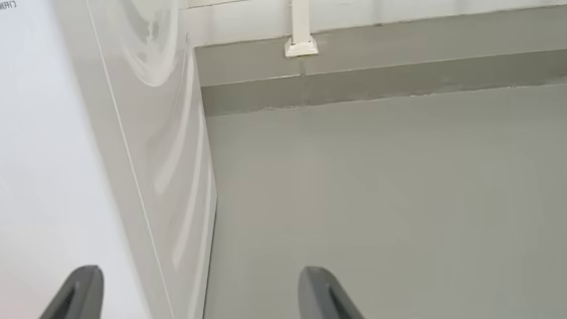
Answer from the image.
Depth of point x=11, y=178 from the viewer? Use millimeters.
314 millimeters

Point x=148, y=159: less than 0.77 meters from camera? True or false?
True

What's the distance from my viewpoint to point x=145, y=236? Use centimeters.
39.6 centimeters

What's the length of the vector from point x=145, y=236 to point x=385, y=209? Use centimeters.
49.0 centimeters

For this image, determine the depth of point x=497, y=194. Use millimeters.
816 millimeters

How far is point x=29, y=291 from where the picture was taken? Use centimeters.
37.5 centimeters

